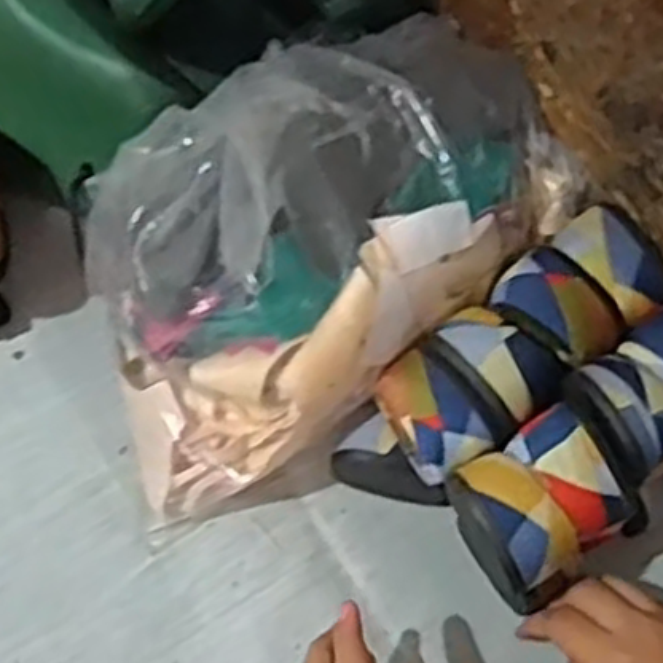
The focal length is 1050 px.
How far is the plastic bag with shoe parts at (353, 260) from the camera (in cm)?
53.4
